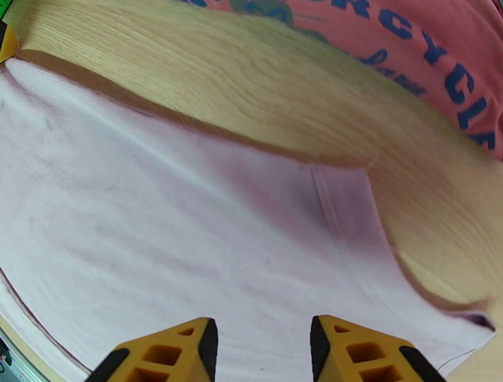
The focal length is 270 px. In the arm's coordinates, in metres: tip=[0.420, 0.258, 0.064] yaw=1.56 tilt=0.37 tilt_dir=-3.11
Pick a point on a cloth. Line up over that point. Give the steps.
Cloth: at (144, 224)
Going straight down, the gripper lands at: (265, 275)
Error right in the picture: about -0.069 m
Error up in the picture: about 0.028 m
Picture right, in the arm's axes = (cos(yaw), sin(yaw)) = (cos(1.56), sin(1.56)) = (0.011, 1.000)
Picture up, in the arm's axes = (-sin(yaw), cos(yaw)) = (-1.000, 0.011)
Move = error right * picture right + error up * picture up = -0.069 * (0.011, 1.000) + 0.028 * (-1.000, 0.011) = (-0.029, -0.069) m
Goal = tip + move = (0.420, 0.258) + (-0.029, -0.069) = (0.391, 0.189) m
Length of the move = sqrt((-0.029)^2 + (-0.069)^2) = 0.075 m
Lined up before the move (within 0.02 m)? 0.075 >= 0.02, so no
